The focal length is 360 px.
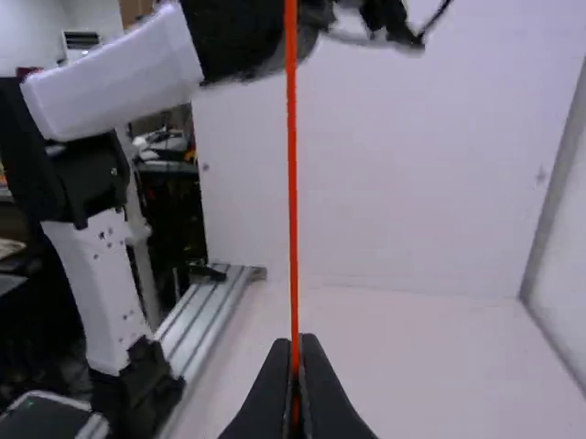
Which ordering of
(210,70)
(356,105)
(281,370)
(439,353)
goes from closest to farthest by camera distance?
(281,370)
(210,70)
(439,353)
(356,105)

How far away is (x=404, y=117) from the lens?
0.740 meters

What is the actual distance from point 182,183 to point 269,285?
43.45 inches

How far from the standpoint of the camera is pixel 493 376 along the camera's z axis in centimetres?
64.7

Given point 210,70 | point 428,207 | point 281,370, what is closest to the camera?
point 281,370

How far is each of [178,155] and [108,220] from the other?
1531mm

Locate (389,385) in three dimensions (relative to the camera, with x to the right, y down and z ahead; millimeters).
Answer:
(168, 285, 629)

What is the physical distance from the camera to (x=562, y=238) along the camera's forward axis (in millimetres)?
731

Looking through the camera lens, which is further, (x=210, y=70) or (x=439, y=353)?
(x=439, y=353)

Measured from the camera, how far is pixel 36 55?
14.696 feet

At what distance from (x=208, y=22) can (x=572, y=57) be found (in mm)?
742

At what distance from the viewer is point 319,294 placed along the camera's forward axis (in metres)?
0.878

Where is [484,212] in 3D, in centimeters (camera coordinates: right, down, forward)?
(42.3, -2.5, 79.2)

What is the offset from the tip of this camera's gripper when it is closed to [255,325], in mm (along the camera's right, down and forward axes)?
(-86, 185, 685)

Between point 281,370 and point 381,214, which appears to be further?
point 381,214

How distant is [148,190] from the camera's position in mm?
1866

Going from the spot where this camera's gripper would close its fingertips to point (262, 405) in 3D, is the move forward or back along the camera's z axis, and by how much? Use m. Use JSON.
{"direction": "back", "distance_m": 0.034}

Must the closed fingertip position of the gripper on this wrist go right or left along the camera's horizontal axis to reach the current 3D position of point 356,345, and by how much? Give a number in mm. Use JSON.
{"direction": "right", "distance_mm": 125}

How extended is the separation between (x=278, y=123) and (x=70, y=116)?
0.535 meters

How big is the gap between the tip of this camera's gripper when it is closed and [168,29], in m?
0.219

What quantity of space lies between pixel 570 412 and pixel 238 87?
0.847 m

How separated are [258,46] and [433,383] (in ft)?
2.079

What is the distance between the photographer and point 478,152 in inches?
29.35

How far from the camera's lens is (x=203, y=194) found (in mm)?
883

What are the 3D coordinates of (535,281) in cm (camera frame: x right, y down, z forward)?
(55.7, 13.3, 82.2)

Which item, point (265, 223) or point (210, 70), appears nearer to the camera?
point (210, 70)

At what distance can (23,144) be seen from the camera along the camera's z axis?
0.975 feet
